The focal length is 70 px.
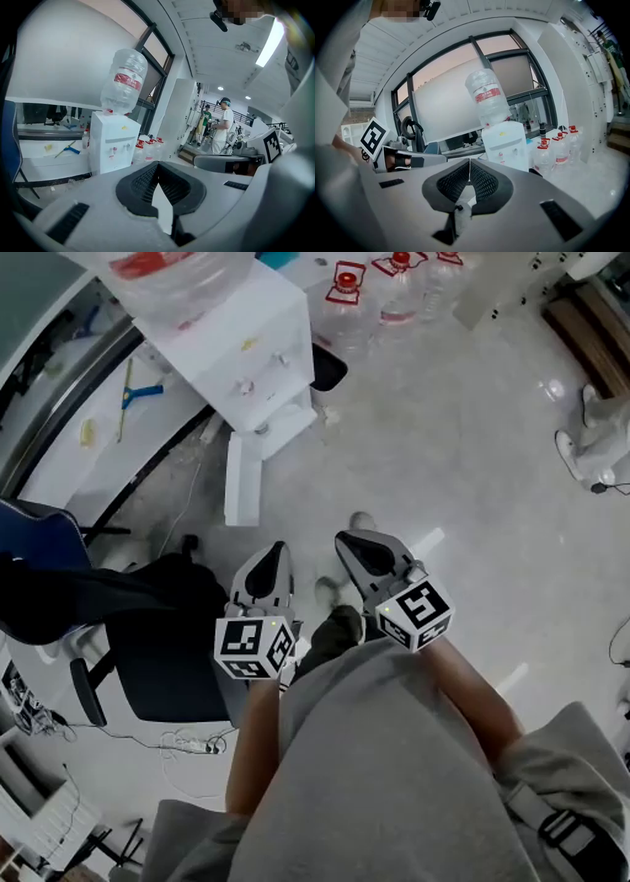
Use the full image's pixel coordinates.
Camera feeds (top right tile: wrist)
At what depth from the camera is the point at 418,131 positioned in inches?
14.68

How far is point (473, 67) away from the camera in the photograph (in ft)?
3.665

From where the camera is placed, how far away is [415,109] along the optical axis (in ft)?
4.697

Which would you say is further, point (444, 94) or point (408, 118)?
point (444, 94)

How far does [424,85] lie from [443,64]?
0.623 metres

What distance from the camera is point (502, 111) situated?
0.519 metres

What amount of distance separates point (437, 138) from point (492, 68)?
64.15 inches

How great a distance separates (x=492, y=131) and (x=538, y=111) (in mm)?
1524

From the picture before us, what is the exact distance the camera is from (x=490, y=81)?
0.490 metres

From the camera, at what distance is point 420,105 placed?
142.6 centimetres

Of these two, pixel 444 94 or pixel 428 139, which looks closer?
pixel 444 94

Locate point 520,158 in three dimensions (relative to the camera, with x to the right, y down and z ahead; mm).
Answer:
(395, 270, 493)

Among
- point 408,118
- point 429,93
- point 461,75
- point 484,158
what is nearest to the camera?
point 408,118

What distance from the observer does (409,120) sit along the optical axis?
0.438 m

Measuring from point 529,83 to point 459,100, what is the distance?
1282 millimetres

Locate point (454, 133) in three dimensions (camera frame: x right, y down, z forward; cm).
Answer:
(-31.8, 17.6, 136.1)

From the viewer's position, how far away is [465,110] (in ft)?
4.121
